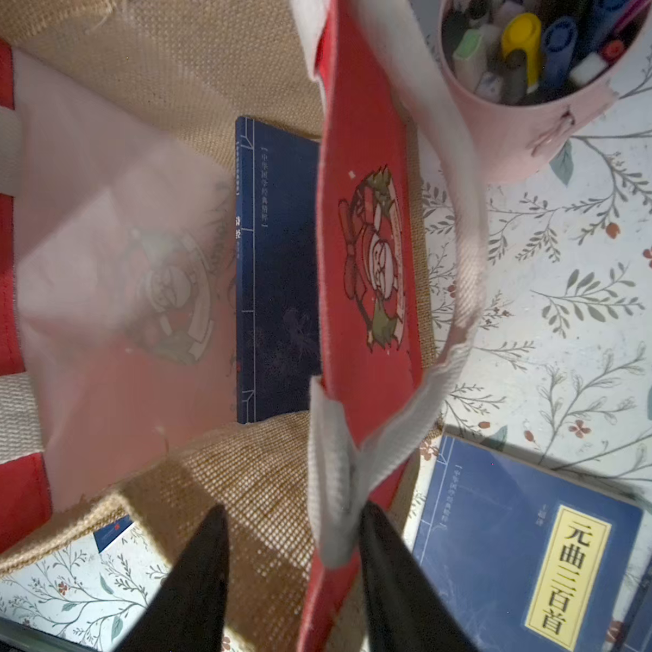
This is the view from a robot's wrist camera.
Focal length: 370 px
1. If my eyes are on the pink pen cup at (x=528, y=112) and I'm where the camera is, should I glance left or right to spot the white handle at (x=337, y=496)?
left
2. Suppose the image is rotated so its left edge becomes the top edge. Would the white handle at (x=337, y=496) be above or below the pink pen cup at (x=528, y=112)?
above
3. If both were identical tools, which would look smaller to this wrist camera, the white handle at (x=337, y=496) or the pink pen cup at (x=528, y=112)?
the pink pen cup
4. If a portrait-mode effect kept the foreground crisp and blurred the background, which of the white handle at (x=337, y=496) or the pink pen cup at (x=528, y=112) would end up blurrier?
the pink pen cup
